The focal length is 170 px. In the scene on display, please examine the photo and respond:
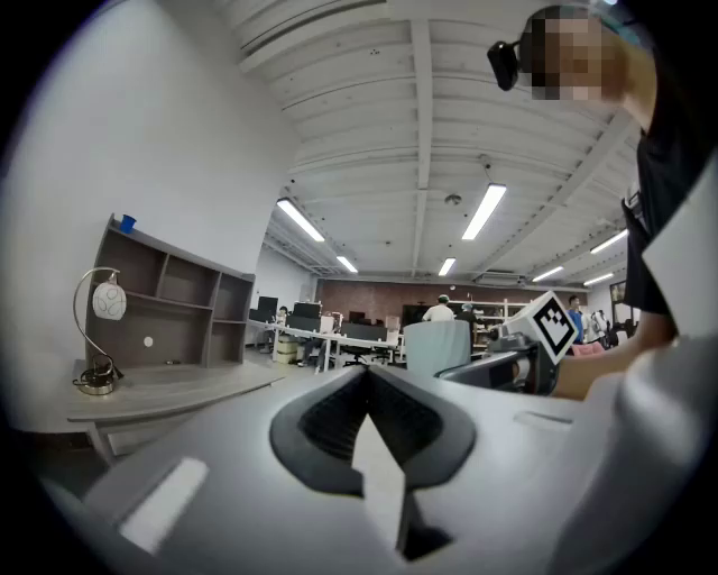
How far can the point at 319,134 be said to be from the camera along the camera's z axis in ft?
4.666

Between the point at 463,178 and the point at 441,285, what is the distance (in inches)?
137.80

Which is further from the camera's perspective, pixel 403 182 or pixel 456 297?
pixel 456 297

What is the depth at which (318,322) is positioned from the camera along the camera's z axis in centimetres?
305.2

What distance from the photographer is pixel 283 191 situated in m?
2.333

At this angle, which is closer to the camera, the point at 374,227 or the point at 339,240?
the point at 374,227

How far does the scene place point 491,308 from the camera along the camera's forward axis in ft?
14.224

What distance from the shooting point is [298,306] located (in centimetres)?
325.5

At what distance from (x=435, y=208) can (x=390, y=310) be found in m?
3.119

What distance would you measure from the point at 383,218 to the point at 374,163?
4.021ft

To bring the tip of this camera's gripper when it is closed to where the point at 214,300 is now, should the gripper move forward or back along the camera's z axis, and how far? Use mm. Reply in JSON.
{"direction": "forward", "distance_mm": 649}

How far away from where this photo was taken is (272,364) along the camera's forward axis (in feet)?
9.658

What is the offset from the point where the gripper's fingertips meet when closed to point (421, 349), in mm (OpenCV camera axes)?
(55, 15, 59)

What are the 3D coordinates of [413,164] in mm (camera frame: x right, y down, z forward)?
(607, -1433, 1699)

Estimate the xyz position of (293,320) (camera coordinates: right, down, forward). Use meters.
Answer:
(-1.330, 0.672, 3.125)

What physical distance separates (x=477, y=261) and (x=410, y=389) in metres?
5.183

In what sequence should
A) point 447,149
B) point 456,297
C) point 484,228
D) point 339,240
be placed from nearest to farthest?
point 447,149
point 484,228
point 339,240
point 456,297

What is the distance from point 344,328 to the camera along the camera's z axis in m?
2.933

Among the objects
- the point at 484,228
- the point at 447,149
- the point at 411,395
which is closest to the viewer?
the point at 411,395

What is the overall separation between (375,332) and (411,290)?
247.1 cm

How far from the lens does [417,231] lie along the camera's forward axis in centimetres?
281.4

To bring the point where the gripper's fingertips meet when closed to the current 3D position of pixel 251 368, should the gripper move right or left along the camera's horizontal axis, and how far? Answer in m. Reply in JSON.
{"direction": "left", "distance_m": 0.706}

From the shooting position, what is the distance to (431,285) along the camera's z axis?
481.7 centimetres

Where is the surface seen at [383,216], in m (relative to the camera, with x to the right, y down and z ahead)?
(0.377, -1.240, 2.860)

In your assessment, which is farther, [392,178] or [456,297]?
[456,297]

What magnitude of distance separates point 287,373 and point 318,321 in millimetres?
1077

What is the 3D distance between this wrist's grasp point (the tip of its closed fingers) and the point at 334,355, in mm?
3862
